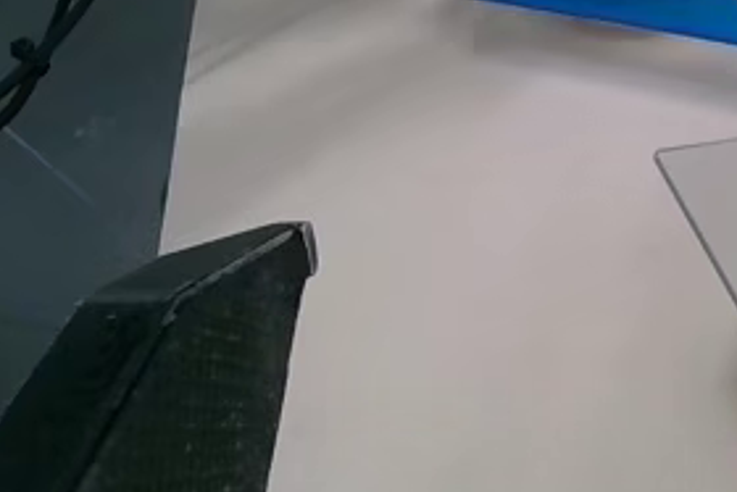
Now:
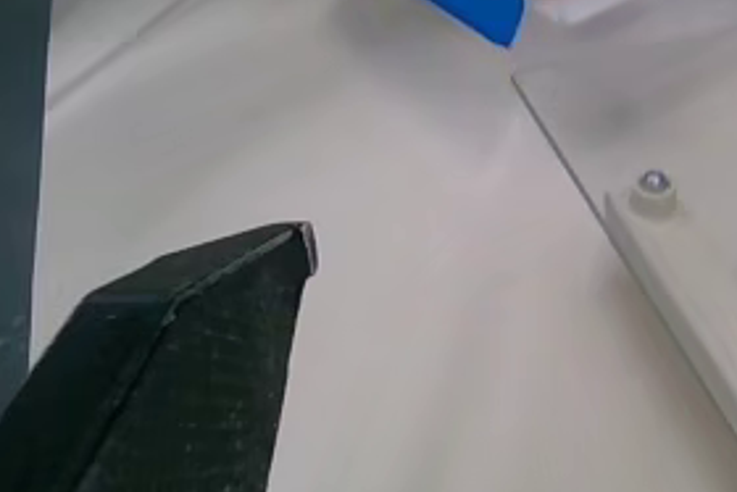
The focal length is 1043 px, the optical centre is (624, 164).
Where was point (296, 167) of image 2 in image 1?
[417, 219]
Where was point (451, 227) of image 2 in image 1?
[574, 298]
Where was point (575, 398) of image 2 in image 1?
out of view
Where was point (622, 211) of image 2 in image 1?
out of view
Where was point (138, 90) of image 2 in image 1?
[265, 126]
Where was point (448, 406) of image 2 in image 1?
out of view
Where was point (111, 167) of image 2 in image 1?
[234, 201]
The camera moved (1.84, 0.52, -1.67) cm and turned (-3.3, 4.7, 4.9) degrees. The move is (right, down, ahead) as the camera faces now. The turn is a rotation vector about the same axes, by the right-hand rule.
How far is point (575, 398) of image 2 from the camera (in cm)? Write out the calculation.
Same point in image 1: out of view, so can't triangulate
Depth ≈ 29.4 cm
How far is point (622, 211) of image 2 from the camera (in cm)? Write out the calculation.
Same point in image 1: out of view, so can't triangulate
Depth ≈ 30.6 cm
